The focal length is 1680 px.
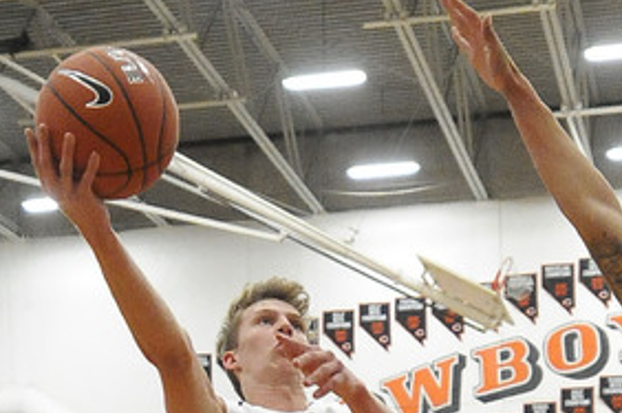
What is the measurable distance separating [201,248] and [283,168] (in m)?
2.13

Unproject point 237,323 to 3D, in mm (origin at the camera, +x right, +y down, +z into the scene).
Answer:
(-196, 311, 4503)

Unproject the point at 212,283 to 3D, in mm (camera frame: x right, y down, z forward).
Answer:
(-1321, 1044, 22912)

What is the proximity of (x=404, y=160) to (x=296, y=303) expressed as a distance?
1796 cm

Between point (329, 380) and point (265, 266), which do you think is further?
point (265, 266)

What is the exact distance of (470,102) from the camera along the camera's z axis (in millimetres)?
22087

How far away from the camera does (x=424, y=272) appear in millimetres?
19989

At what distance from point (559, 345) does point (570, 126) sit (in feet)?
9.84

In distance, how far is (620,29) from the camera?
1957 cm

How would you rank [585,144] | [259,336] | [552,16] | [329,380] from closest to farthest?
[329,380] → [259,336] → [552,16] → [585,144]

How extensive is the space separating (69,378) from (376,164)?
5.17 metres

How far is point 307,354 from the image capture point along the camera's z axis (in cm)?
370

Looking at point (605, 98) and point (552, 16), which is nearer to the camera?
point (552, 16)

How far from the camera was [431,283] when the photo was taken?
68.4 feet

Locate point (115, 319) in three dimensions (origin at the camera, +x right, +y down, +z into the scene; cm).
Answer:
(-265, 153, 2316)

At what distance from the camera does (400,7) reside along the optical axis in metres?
17.3

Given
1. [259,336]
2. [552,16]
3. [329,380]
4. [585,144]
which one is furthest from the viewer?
[585,144]

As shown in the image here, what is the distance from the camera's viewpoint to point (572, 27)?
63.2 ft

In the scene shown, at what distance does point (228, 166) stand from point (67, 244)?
8.34 ft

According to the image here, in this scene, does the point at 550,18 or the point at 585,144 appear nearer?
the point at 550,18

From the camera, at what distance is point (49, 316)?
2363 centimetres

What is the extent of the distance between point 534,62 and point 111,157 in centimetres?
1678

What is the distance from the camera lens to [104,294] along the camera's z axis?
23628mm
